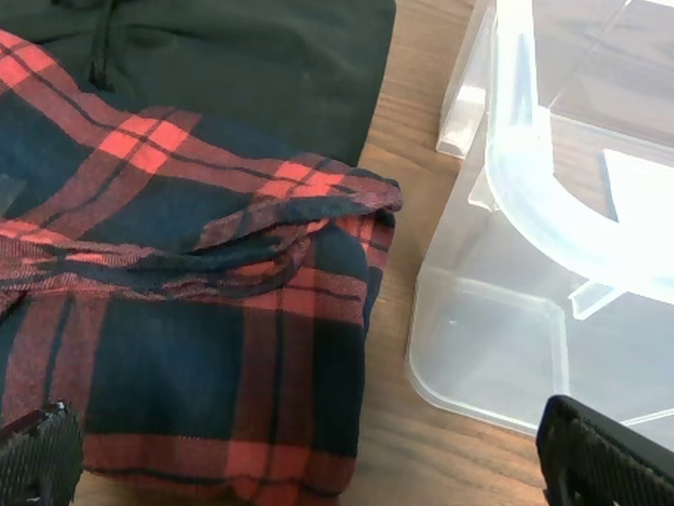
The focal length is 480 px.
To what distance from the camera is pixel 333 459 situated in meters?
0.174

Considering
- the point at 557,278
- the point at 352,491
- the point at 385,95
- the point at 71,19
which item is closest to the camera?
the point at 557,278

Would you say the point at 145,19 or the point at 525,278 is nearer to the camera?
the point at 525,278

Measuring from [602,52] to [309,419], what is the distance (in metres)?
0.304

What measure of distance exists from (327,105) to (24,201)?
15.5 cm

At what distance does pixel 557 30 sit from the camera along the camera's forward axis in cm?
31.9

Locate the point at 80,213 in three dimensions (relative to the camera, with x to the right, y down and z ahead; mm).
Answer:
(-107, -16, 192)

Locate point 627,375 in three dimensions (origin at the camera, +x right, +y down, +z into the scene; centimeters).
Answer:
(9.9, 4.2, 17.0)

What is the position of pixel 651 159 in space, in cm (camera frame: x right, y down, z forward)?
(21.9, -6.6, 35.1)

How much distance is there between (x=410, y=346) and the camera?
8.91 inches

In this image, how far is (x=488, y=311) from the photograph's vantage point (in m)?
0.168

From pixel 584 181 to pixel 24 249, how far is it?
31.9 cm

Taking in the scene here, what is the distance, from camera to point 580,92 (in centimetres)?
35.0

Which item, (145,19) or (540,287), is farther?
(145,19)

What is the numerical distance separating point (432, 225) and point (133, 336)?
0.581 ft

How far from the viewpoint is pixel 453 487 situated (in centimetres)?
19.9

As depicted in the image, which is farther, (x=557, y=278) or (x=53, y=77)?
(x=53, y=77)

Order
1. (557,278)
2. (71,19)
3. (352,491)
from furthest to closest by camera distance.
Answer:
(71,19)
(352,491)
(557,278)

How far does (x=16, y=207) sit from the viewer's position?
0.617ft

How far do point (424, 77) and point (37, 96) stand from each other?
26.6 cm

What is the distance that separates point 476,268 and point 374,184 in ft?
0.223

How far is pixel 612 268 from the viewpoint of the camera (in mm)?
110

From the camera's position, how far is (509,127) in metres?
0.120
